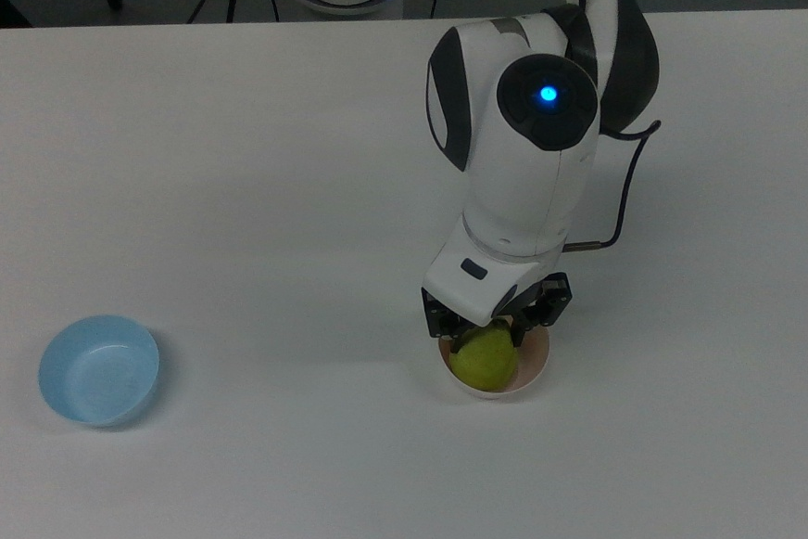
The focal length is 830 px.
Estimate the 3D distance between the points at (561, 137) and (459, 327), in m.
0.291
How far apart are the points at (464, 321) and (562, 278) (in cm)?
10.1
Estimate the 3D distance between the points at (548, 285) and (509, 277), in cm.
13.7
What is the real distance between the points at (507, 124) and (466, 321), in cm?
27.5
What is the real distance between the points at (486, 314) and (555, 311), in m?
0.170
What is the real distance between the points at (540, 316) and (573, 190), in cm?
24.7
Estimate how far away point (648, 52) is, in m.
0.624
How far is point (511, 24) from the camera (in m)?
0.622
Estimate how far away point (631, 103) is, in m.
0.638
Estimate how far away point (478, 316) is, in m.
0.643
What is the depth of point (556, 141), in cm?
54.2
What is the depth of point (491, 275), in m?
0.648
